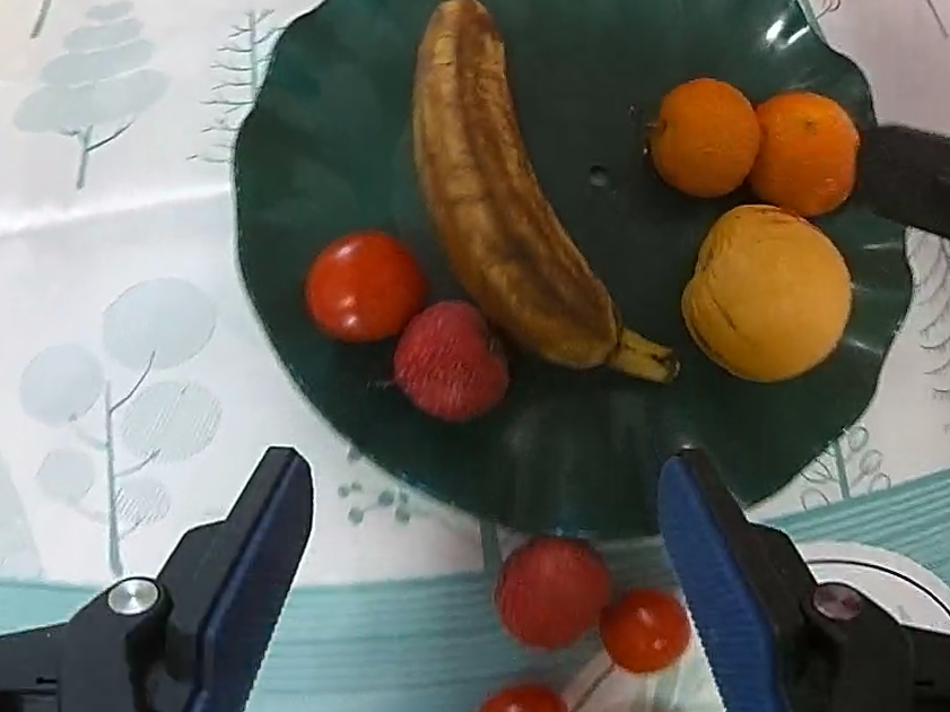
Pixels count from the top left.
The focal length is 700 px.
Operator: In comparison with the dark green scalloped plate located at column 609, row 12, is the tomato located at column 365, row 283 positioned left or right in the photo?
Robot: left
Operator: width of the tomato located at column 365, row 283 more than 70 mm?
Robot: no
